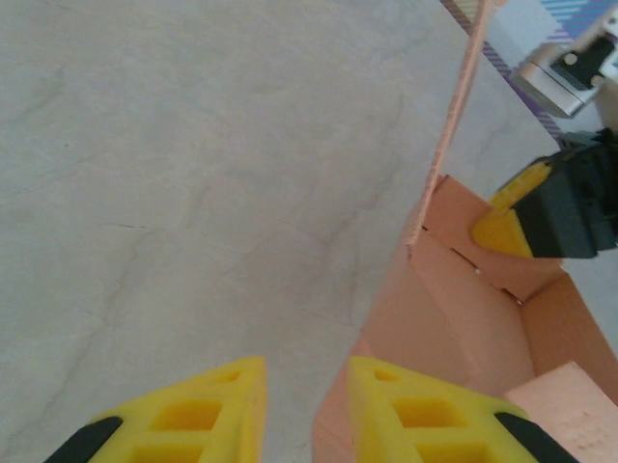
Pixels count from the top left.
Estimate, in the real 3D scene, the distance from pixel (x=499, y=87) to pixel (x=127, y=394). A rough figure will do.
approx. 62 centimeters
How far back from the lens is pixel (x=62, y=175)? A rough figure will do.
approx. 26 centimeters
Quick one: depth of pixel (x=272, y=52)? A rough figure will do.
approx. 39 centimeters
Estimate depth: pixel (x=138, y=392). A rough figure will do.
approx. 23 centimeters
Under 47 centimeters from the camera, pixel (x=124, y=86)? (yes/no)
yes
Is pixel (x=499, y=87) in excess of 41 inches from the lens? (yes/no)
no
